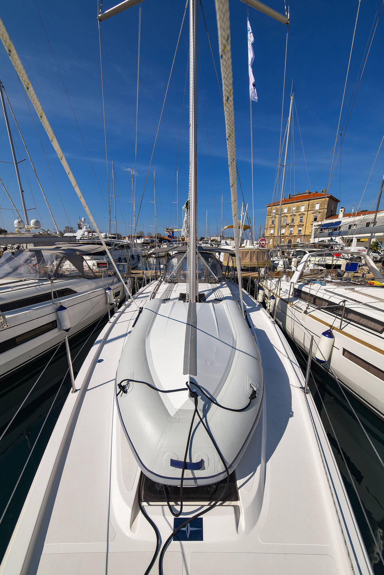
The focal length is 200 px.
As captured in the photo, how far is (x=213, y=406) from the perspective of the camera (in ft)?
5.43

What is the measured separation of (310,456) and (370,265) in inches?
238

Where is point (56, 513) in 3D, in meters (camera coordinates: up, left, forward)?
(-1.72, 1.03, 1.54)

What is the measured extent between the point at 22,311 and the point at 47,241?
280 centimetres

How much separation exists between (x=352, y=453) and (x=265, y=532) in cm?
231

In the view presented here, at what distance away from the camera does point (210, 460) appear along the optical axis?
4.65 feet

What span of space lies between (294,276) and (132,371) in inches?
218

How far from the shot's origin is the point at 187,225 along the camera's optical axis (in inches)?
441

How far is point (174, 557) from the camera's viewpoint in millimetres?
1341

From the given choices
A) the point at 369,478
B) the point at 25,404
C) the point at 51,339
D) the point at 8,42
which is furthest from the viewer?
the point at 51,339

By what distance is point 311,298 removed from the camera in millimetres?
5281

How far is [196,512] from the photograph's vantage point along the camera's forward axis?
4.94 feet

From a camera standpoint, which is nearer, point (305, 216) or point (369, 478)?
point (369, 478)

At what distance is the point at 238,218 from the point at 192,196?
1024mm

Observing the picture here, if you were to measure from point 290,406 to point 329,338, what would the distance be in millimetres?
2048

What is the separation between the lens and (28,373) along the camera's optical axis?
4.17 m

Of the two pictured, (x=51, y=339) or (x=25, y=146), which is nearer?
(x=51, y=339)

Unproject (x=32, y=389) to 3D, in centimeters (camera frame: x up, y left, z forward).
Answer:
(-197, 306, 392)

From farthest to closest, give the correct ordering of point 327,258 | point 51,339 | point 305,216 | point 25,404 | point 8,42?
1. point 305,216
2. point 327,258
3. point 51,339
4. point 25,404
5. point 8,42

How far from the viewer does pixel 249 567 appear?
1319 millimetres

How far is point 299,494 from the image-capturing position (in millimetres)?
1656

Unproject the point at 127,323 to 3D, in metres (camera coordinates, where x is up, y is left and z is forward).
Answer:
(-0.69, 1.24, 3.89)

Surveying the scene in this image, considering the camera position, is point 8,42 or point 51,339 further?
point 51,339
